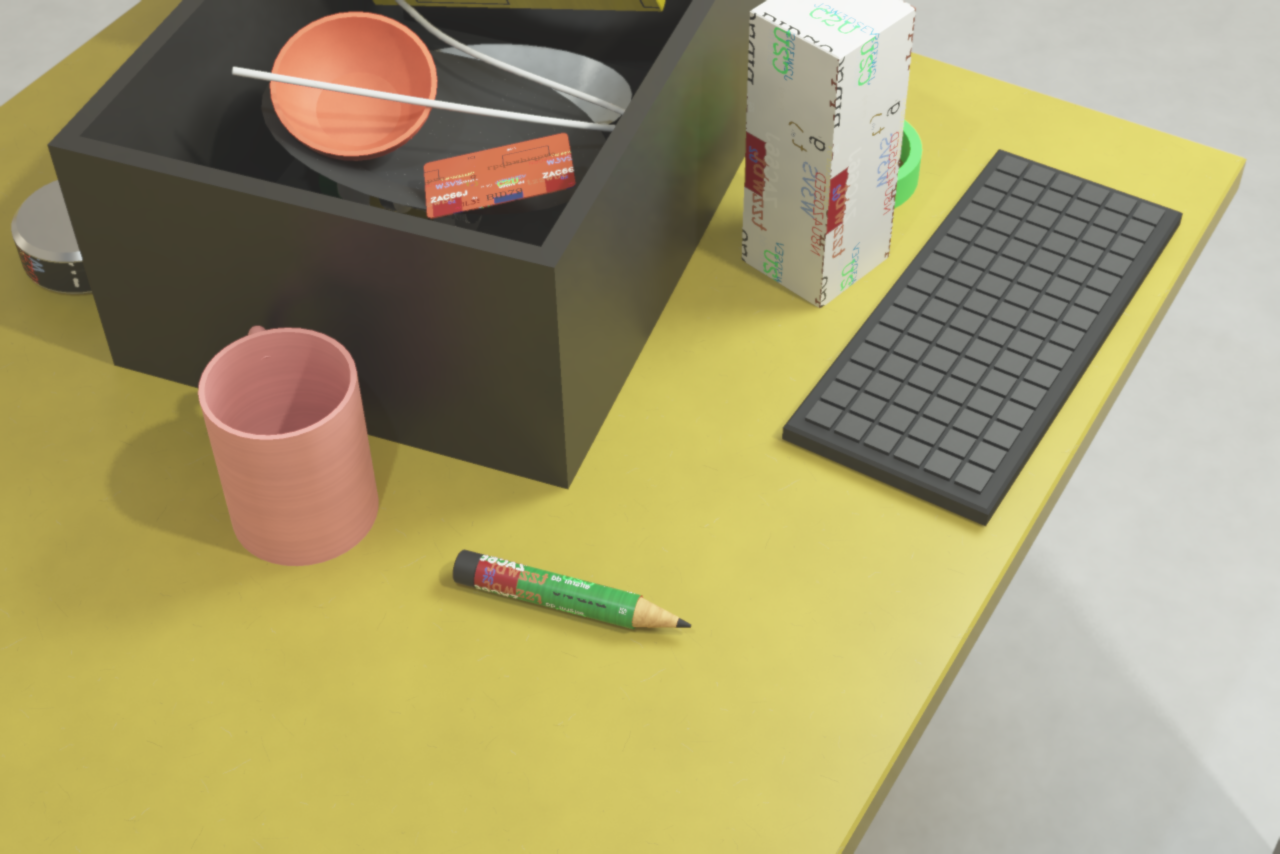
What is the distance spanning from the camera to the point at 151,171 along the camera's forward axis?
1.018 meters

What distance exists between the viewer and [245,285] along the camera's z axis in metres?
1.057

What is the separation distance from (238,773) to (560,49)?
0.626m

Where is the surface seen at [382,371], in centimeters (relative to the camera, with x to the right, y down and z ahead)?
(-14.6, -3.1, 106.7)

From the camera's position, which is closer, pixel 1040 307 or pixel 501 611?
pixel 501 611

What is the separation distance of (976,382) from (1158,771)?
87.6 centimetres

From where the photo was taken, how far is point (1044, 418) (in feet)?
3.597

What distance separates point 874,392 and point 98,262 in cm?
45.7

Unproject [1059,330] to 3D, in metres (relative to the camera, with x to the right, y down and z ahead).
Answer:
(0.254, -0.058, 1.142)

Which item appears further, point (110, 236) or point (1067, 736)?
point (1067, 736)

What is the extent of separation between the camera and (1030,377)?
1115 mm

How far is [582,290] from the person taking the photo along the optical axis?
1013mm

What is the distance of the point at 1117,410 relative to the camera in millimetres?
2184

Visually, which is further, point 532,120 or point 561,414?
point 532,120

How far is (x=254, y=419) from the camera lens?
1062mm

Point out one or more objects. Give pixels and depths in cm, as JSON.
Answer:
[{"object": "keyboard", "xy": [984, 335], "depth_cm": 114.0}, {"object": "card", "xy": [498, 175], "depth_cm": 108.7}]

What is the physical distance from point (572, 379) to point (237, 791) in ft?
0.921

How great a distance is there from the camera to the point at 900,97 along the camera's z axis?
111.8 centimetres
